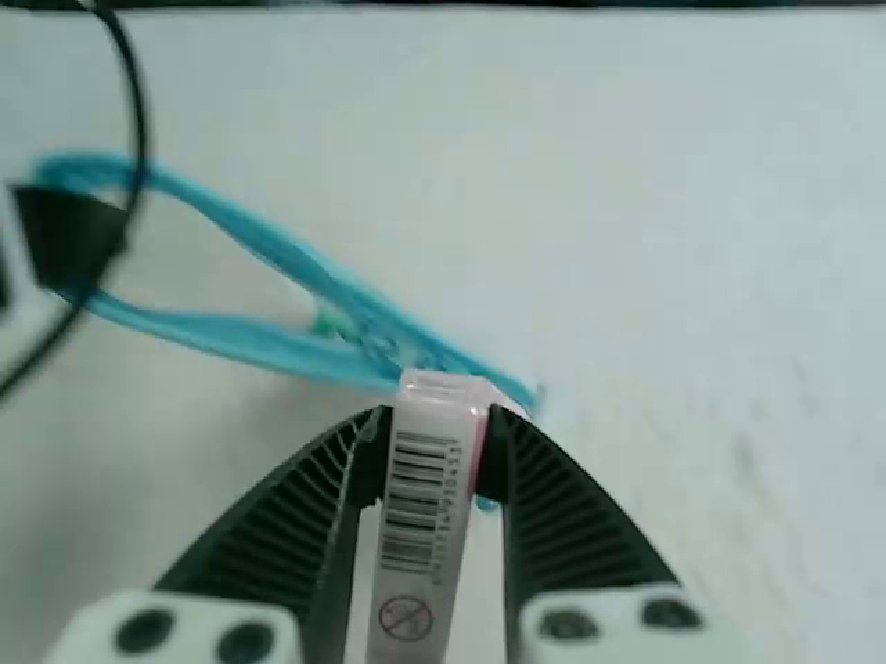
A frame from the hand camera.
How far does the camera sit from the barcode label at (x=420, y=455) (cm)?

12.5 cm.

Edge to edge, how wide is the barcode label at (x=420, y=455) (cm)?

1.1 cm.

